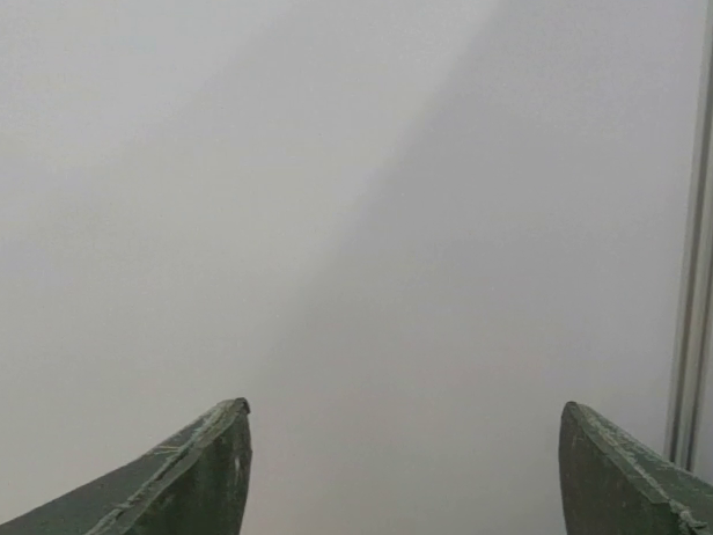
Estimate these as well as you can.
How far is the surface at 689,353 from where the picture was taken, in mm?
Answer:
890 millimeters.
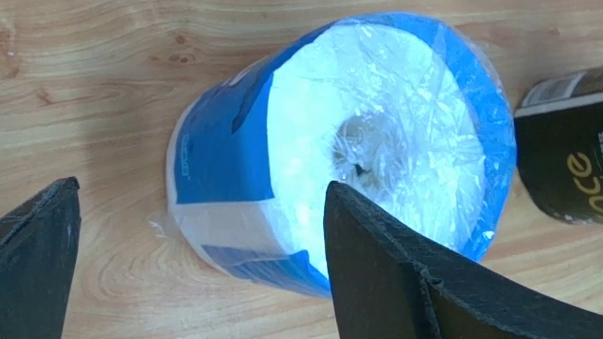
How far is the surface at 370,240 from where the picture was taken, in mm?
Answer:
112 millimeters.
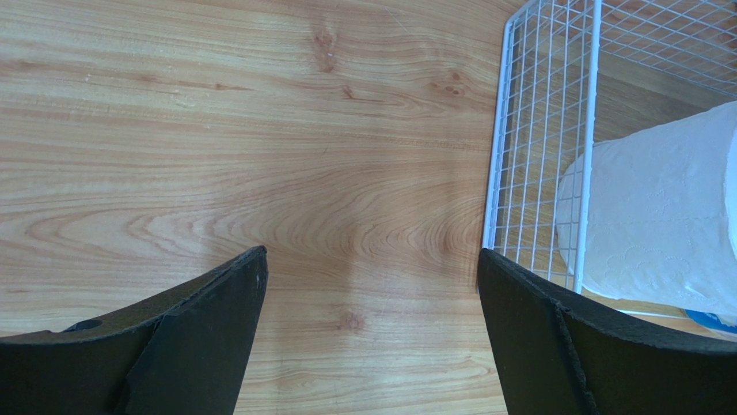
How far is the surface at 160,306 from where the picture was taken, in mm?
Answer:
86 millimeters.
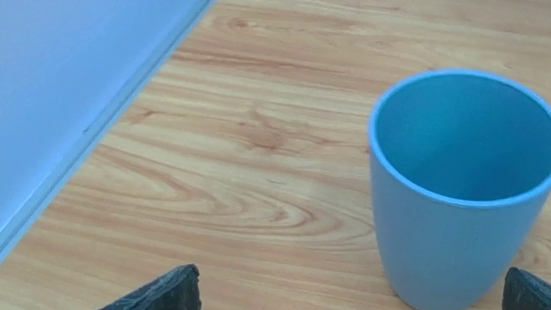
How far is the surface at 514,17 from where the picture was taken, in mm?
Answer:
447 millimeters.
